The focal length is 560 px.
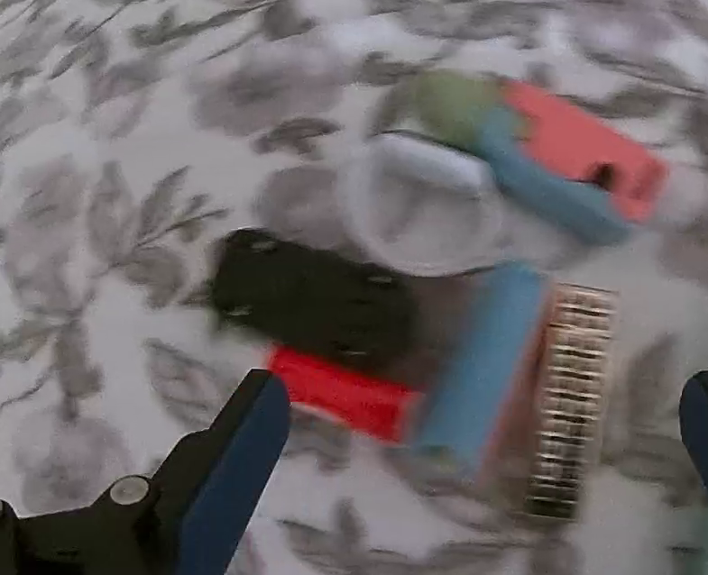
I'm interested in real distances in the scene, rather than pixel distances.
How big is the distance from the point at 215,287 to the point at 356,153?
0.263 ft

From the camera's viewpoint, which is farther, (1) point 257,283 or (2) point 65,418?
(2) point 65,418

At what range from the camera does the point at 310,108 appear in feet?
0.770

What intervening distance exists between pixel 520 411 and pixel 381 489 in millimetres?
56

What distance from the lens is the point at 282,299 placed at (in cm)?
18.7

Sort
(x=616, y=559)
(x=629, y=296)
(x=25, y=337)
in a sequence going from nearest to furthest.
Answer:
(x=616, y=559)
(x=629, y=296)
(x=25, y=337)

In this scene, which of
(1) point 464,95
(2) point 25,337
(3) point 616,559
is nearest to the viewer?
(3) point 616,559

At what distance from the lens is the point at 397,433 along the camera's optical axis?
0.169 m

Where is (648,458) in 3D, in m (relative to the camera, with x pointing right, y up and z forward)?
(0.100, -0.063, 0.169)

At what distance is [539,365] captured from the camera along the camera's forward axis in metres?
0.178

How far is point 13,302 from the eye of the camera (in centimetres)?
24.2

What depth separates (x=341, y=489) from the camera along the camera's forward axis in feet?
0.622

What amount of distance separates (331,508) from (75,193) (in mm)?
189

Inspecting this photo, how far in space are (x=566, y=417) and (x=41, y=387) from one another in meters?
0.223

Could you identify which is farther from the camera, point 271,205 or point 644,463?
point 271,205

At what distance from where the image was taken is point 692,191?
7.41 inches

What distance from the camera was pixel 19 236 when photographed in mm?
252

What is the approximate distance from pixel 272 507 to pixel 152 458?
0.177 feet

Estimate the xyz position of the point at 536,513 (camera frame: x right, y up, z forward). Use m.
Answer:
(0.055, -0.075, 0.162)

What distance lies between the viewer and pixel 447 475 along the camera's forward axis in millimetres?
183

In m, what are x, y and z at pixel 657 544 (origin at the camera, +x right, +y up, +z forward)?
(0.101, -0.095, 0.159)

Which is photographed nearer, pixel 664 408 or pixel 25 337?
pixel 664 408

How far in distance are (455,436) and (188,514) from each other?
0.090 meters
